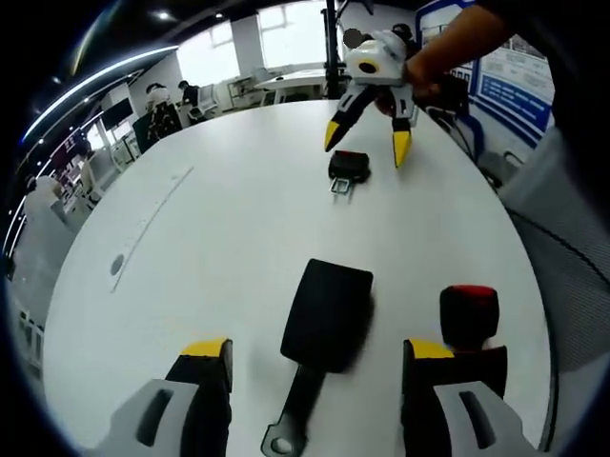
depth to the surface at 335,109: 47.4 centimeters.
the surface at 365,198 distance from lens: 22.7 centimeters.
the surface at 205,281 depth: 17.8 centimeters.
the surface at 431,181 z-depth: 24.1 centimeters.
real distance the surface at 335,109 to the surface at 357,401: 60.8 centimeters.
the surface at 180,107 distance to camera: 257.1 centimeters.
